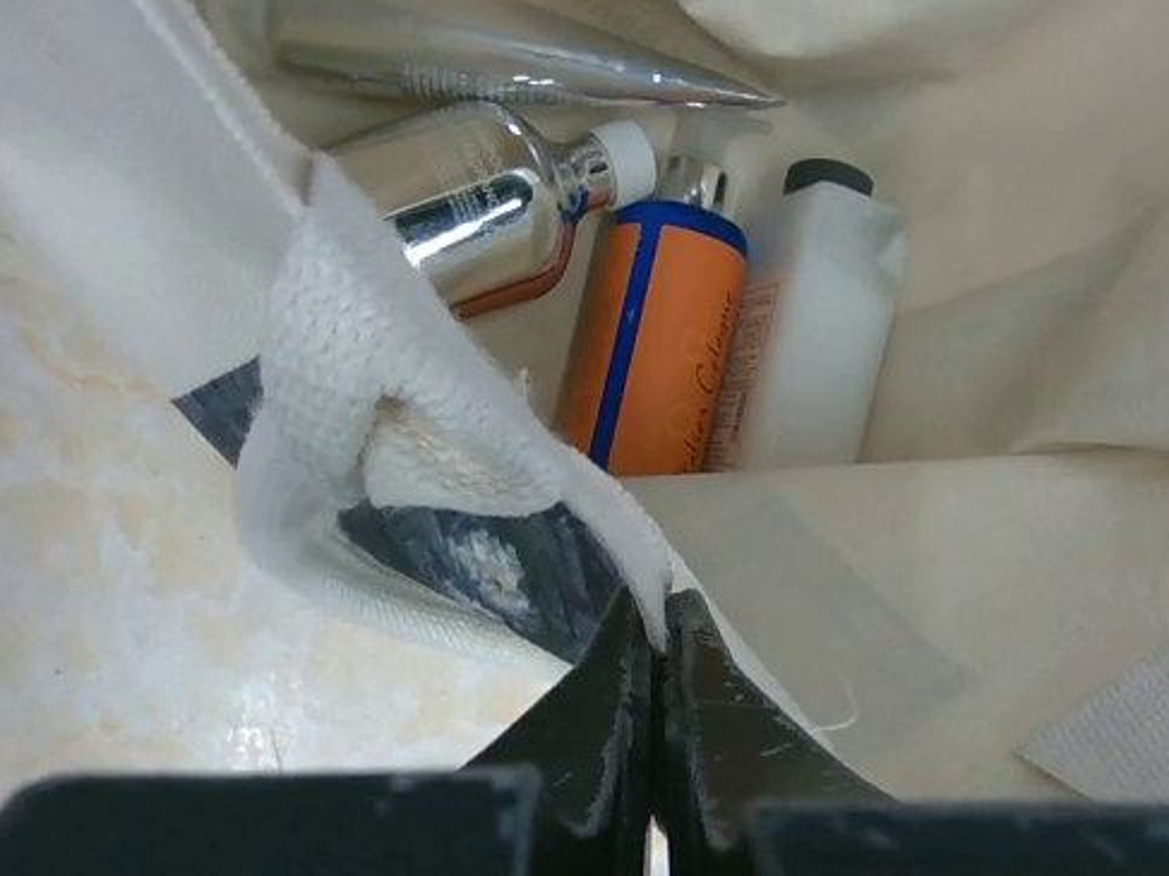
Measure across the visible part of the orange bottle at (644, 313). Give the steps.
True size ≈ 5.8 cm
Edge pixels: (586, 301), (731, 333)
Apparent size = √((731 − 586)² + (333 − 301)²) = 148 px
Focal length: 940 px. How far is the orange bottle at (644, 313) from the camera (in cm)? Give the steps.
Depth = focal length × true size / apparent size = 940 × 5.8 / 148 = 36.8 cm
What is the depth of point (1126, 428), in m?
0.243
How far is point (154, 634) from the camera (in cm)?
33.7
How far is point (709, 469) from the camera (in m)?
0.367
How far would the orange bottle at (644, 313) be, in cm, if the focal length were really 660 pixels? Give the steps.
Depth = focal length × true size / apparent size = 660 × 5.8 / 148 = 25.9 cm
